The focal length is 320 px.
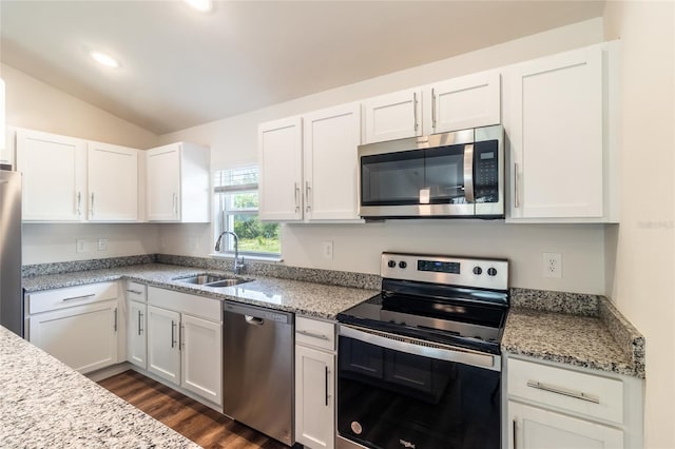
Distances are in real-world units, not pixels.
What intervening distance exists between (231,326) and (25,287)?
169cm

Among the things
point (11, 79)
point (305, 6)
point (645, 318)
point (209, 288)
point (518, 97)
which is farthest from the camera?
point (11, 79)

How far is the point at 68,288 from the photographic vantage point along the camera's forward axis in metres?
2.57

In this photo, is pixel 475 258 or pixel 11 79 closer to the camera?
pixel 475 258

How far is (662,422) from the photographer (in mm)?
895

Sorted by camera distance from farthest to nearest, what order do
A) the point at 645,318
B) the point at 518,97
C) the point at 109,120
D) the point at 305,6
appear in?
the point at 109,120 > the point at 305,6 > the point at 518,97 > the point at 645,318

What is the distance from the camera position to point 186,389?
8.13 ft

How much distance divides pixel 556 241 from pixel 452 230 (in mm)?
529

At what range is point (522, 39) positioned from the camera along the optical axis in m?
1.77

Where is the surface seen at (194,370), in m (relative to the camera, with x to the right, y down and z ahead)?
(-1.04, 1.06, 2.34)

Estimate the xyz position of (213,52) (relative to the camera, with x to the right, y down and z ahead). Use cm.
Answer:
(-85, -119, 221)

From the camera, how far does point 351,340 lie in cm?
162

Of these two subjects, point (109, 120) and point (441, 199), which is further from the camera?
point (109, 120)

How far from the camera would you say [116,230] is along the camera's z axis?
3.43 metres

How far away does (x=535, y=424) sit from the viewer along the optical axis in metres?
1.21

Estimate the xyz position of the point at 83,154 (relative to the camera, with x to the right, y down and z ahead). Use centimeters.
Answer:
(-229, -63, 290)

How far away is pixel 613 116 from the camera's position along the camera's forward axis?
134 cm

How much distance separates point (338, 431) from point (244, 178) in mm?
2237

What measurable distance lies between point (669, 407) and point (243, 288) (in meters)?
2.15

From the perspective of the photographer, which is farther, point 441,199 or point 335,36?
point 335,36

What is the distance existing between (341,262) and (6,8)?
2824mm

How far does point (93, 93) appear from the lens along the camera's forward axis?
3023mm

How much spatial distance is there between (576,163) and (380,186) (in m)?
0.90
